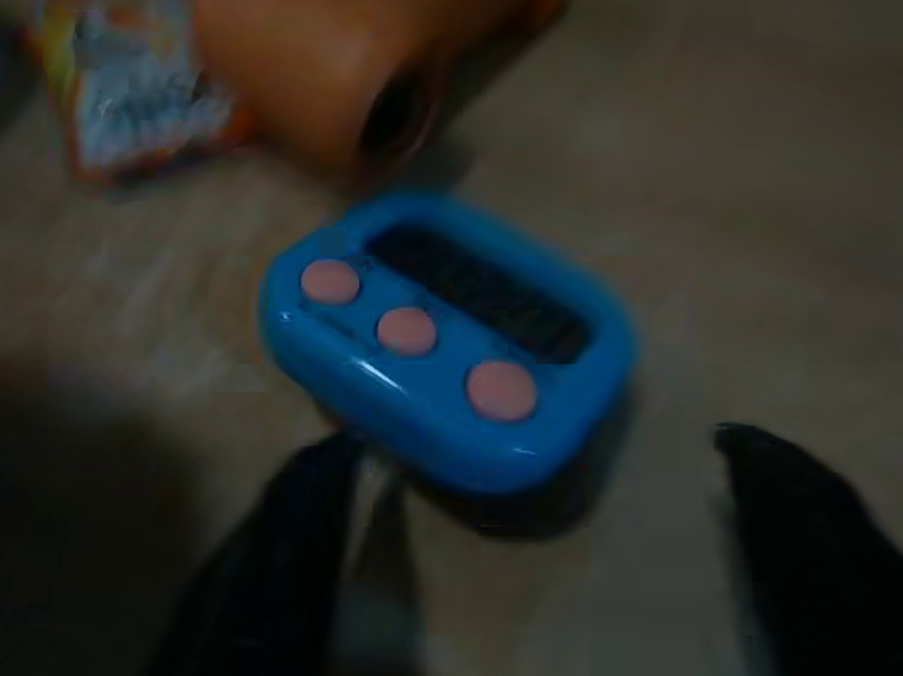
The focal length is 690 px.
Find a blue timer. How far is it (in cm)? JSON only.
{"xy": [448, 338], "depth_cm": 11.8}
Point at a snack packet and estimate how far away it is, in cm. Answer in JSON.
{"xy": [119, 77], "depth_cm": 17.0}
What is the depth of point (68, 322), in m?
0.148
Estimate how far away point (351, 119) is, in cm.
14.1
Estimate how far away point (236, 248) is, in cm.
16.6
